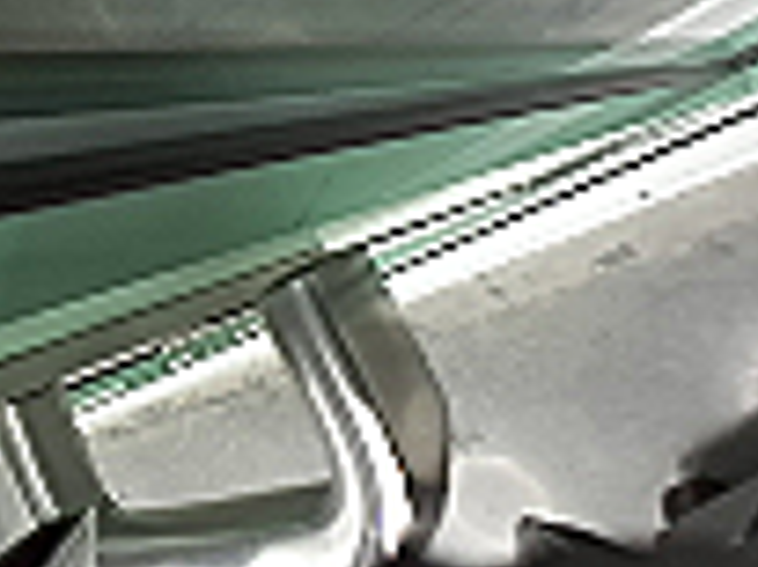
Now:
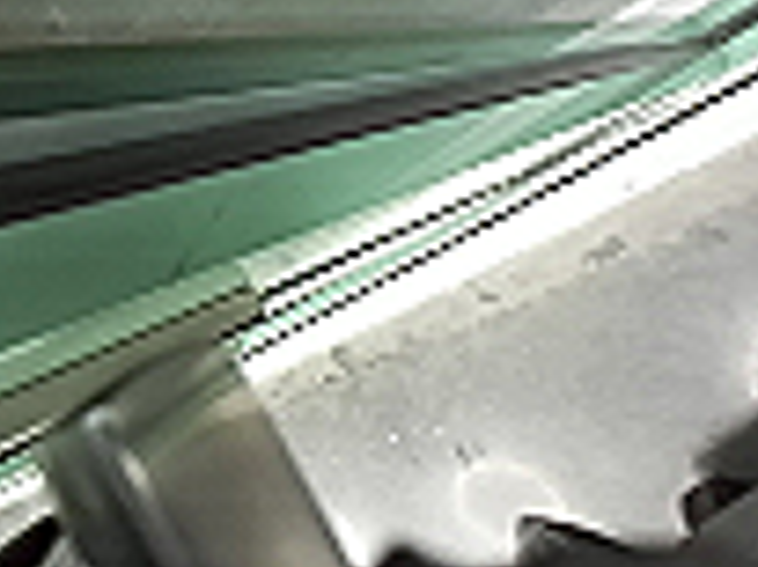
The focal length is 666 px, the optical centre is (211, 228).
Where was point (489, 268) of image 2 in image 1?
[500, 266]
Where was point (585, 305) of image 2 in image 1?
[590, 307]
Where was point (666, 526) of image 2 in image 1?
[645, 519]
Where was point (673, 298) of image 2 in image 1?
[675, 306]
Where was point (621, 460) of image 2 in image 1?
[611, 456]
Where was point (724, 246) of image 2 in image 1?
[730, 260]
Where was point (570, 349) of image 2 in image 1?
[572, 348]
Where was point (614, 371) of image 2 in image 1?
[612, 372]
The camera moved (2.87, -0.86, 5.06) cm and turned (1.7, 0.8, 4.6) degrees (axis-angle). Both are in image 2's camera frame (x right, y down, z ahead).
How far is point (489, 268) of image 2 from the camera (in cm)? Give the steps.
In image 1: (500, 266)
Lens distortion: small
With the camera's turn undone = (500, 266) rotated by (-1.7, -0.8, -4.6) degrees = (492, 263)
Disparity in y = 263 - 268 = -5 px, too small to triangulate
Depth by eye ~ 110.1 cm
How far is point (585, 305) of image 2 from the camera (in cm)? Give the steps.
In image 1: (590, 307)
Lens distortion: small
With the camera's turn undone = (590, 307) rotated by (-1.7, -0.8, -4.6) degrees = (585, 296)
Disparity in y = 296 - 305 = -9 px, too small to triangulate
Depth by eye ~ 100.3 cm
